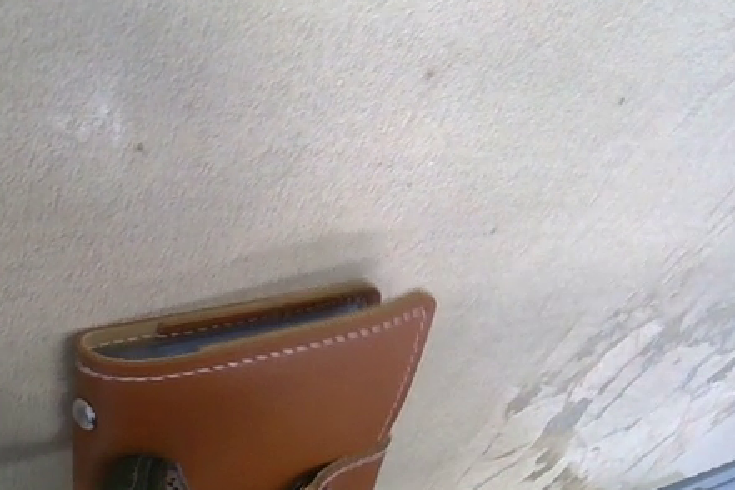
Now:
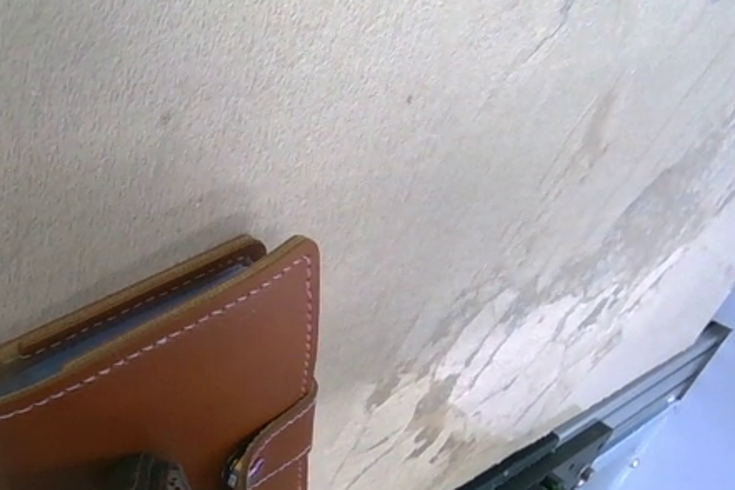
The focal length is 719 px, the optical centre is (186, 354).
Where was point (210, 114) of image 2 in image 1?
[464, 78]
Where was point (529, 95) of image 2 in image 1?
[721, 121]
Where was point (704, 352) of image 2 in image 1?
out of view
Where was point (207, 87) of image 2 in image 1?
[468, 52]
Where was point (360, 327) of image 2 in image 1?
[523, 324]
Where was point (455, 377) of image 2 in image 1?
[587, 402]
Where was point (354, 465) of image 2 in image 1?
[478, 472]
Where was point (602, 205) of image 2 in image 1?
out of view
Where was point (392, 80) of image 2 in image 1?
[612, 79]
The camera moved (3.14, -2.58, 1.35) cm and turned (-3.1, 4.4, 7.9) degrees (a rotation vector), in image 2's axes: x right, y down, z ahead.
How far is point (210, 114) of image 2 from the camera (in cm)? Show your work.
Match in image 1: (464, 78)
Lens distortion: small
Without the rotation = (464, 78) rotated by (3.1, -4.4, -7.9) degrees = (365, 8)
Parallax in x = 365 − 210 = 155 px
Pixels from centre = 365 − 186 = 179 px
Depth = (focal length × move right − pixels from centre × move ahead) ÷ parallax = (719 × 3.14 − 179 × 1.35) ÷ 155 = (2257.66 − 241.65) ÷ 155 = 2016.01 ÷ 155 = 13.0 cm
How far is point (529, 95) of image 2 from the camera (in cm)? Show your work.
Match in image 1: (721, 121)
Lens distortion: too large to triangulate
Depth ≈ 19.2 cm
